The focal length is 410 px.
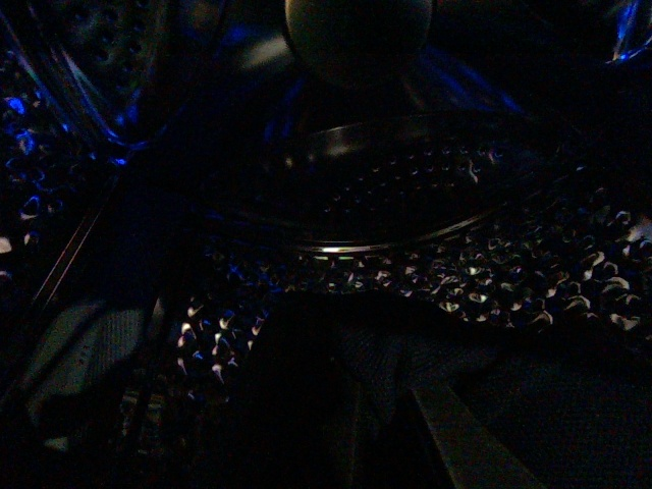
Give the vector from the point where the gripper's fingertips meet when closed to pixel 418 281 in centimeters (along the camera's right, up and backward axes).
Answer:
(8.7, -1.5, -32.6)

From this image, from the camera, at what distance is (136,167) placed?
1.237ft

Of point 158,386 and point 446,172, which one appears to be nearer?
point 158,386

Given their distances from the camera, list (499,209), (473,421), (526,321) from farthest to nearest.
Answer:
(499,209)
(526,321)
(473,421)

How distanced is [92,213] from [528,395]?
33.9 centimetres

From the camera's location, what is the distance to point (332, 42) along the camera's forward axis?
0.314 meters

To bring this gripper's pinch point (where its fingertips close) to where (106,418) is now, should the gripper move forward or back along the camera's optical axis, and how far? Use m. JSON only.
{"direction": "forward", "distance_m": 0.139}

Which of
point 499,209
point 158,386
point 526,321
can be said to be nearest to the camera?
point 158,386

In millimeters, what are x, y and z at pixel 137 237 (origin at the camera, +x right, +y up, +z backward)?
(-157, 10, -338)

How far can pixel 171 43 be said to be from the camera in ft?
1.023

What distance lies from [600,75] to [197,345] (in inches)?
16.08

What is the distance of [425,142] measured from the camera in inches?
16.73

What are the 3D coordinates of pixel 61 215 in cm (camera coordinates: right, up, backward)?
(-19.9, 2.6, -30.3)

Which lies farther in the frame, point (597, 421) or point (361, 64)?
point (361, 64)

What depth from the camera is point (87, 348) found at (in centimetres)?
24.8

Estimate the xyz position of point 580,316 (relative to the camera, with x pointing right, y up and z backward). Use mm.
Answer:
(204, -53, -323)

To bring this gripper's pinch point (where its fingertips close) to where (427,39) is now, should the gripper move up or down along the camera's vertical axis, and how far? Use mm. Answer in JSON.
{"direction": "up", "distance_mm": 188}

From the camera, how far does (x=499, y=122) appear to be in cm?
40.6

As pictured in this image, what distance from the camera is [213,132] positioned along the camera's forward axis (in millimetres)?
380

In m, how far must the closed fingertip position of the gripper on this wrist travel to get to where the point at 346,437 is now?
0.039

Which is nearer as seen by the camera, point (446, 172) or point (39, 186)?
point (39, 186)

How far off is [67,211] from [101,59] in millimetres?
122

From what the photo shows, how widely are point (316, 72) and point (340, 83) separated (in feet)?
0.074

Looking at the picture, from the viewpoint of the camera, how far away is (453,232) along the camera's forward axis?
451mm

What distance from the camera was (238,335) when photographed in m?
0.343

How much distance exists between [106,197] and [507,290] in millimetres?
363

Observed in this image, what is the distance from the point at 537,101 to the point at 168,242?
370mm
